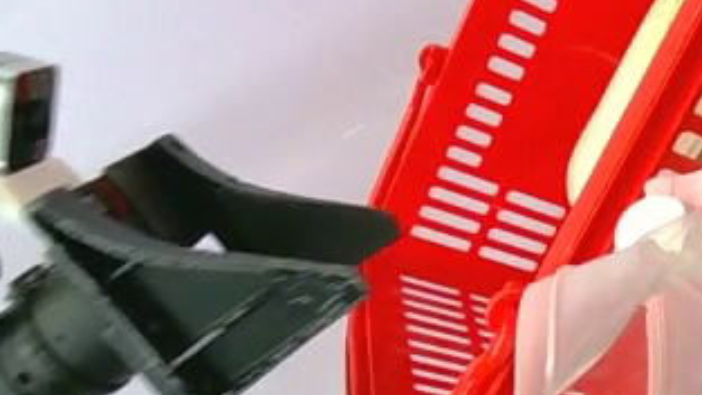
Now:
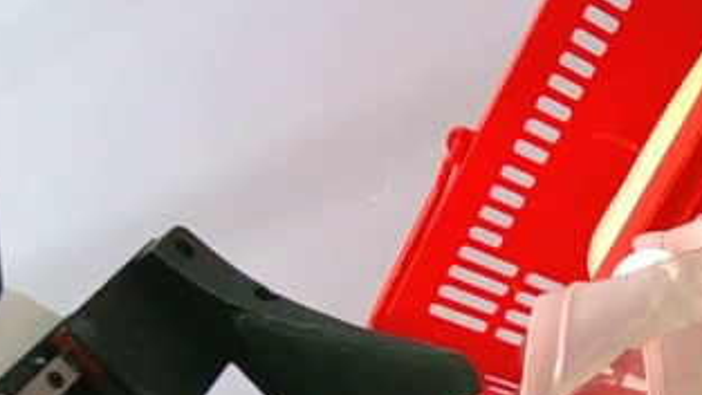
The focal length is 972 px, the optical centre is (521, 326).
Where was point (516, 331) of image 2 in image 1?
[500, 249]
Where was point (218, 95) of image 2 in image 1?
[183, 13]
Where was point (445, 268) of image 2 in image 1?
[425, 189]
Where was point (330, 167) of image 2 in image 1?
[305, 83]
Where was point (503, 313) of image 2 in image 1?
[486, 231]
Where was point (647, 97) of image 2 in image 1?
[622, 9]
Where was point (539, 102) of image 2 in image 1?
[512, 16]
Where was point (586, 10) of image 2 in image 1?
out of view
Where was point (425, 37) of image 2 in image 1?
out of view
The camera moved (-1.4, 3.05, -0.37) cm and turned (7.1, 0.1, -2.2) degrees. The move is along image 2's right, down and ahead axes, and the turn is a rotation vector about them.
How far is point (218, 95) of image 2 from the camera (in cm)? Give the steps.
Match in image 1: (183, 13)
Lens distortion: small
With the camera's turn undone = (183, 13) rotated by (-7.1, -0.1, 2.2) degrees = (202, 129)
Disparity in y = 129 - 95 = 34 px
Pixels from centre = 129 - 326 = -197 px
Depth = (focal length × move down - pixels from centre × move ahead) / disparity = (972 × 3.05 - (-197) × (-0.37)) / 34 = (2964.6 - 72.89) / 34 = 2891.71 / 34 = 85.1 cm
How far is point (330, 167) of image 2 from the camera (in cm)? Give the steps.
Match in image 1: (305, 83)
Lens distortion: small
With the camera's turn undone = (305, 83) rotated by (-7.1, -0.1, 2.2) degrees = (315, 200)
Disparity in y = 200 - 167 = 33 px
Pixels from centre = 200 - 326 = -126 px
Depth = (focal length × move down - pixels from centre × move ahead) / disparity = (972 × 3.05 - (-126) × (-0.37)) / 33 = (2964.6 - 46.62) / 33 = 2917.98 / 33 = 88.4 cm
